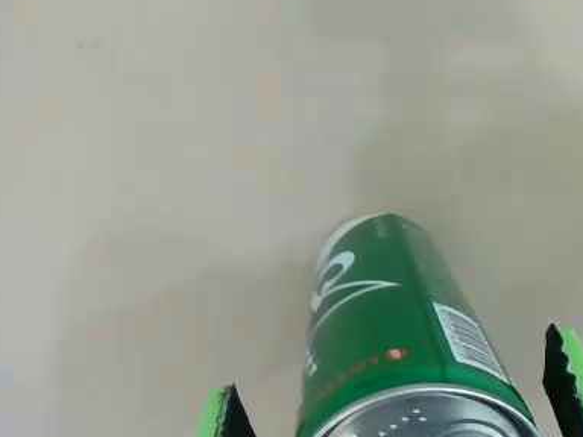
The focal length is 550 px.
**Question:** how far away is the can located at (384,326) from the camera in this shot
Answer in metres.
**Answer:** From the lens, the can located at (384,326) is about 0.110 m away.

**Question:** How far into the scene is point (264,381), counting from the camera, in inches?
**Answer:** The depth of point (264,381) is 9.5 in.

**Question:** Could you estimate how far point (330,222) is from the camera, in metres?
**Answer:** The distance from the camera to point (330,222) is 0.220 m.

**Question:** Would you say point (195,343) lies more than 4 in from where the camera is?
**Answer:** yep

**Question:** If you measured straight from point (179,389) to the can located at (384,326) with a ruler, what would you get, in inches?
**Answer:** Straight-line distance, point (179,389) to the can located at (384,326): 6.5 in.

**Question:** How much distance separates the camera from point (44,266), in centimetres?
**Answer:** Seen from the camera, point (44,266) lies at a depth of 23.7 cm.

